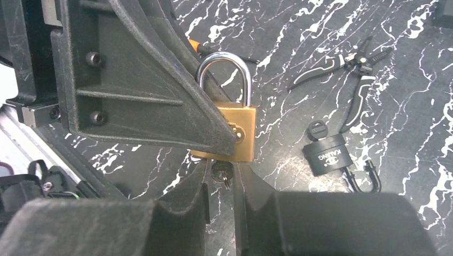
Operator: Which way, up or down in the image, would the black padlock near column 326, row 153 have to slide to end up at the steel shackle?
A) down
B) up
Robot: B
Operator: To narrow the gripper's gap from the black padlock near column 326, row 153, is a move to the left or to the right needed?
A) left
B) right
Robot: B
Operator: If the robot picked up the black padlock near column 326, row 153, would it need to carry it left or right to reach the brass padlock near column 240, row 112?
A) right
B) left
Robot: B
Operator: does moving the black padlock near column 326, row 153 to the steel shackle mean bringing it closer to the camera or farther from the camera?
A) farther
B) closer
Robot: B
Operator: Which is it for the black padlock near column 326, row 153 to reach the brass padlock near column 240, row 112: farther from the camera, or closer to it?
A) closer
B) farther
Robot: A
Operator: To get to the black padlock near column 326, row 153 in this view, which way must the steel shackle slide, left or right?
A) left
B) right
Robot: B
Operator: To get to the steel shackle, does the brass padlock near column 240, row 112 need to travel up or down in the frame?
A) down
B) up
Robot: B
